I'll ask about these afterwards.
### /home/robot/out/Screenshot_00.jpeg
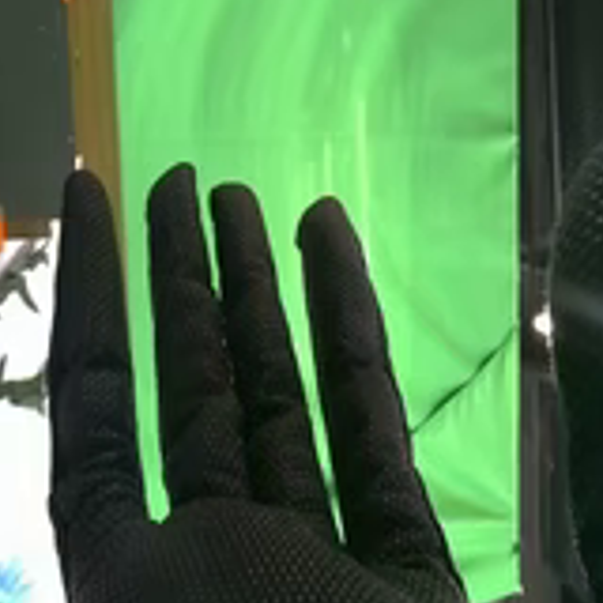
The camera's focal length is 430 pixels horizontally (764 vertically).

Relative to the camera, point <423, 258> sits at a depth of 1.37 m.
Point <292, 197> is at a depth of 1.33 m.
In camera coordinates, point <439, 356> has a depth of 1.38 m.
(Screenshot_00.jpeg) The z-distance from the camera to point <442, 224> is 1.38 m.
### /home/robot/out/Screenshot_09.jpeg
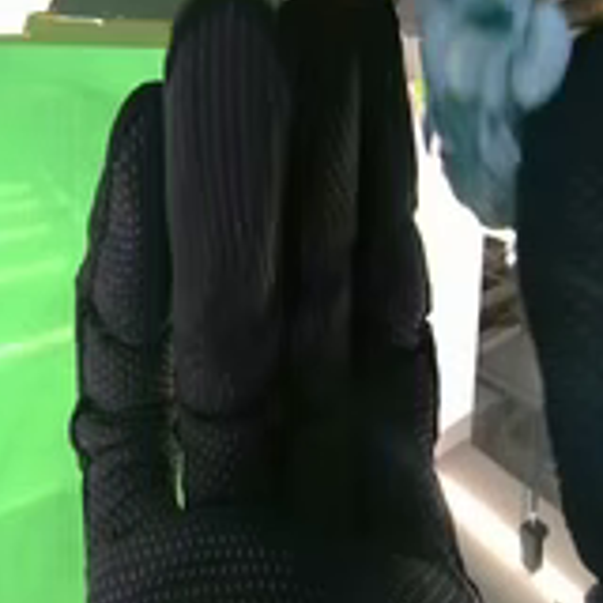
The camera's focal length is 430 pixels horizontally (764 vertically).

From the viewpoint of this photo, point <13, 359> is 1.04 m away.
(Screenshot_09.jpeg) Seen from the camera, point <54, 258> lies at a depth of 1.07 m.
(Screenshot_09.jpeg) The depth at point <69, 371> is 1.13 m.
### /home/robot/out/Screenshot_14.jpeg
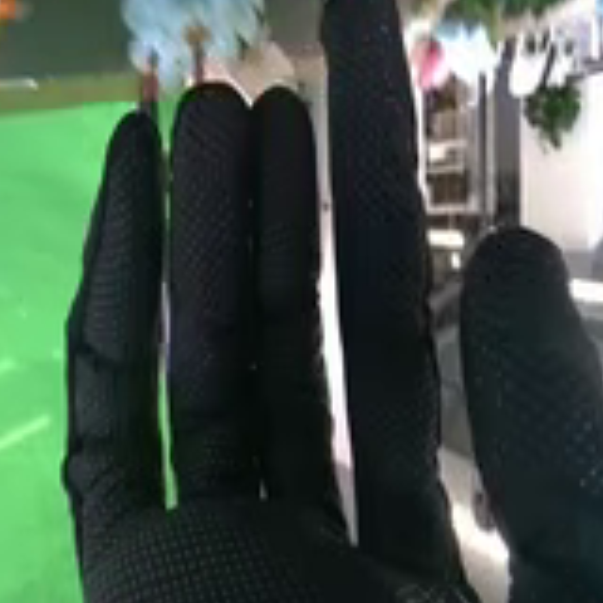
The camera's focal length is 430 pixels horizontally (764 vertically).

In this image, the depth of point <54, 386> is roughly 1.15 m.
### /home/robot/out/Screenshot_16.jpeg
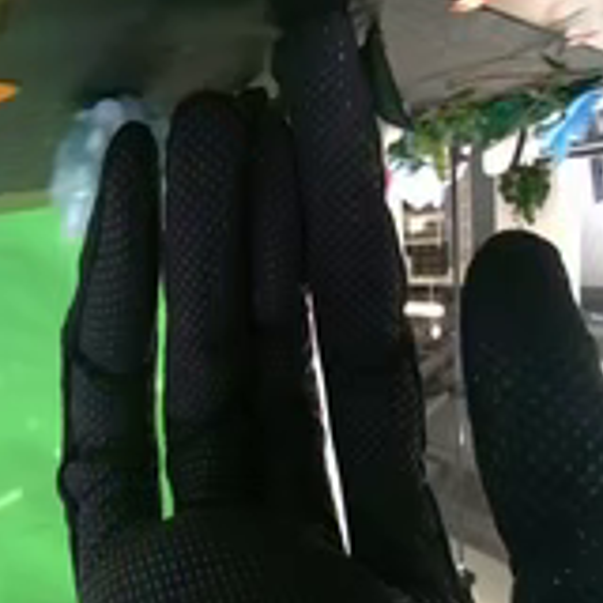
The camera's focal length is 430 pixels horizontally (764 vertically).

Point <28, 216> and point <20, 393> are 0.27 m apart.
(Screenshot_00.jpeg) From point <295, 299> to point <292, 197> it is 0.18 m.
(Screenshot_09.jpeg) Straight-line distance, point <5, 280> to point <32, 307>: 0.07 m.
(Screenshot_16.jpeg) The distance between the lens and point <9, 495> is 1.09 m.
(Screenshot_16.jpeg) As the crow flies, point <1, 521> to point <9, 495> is 0.04 m.
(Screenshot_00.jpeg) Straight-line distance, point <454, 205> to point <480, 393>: 0.35 m.
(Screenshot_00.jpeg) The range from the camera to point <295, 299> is 1.34 m.
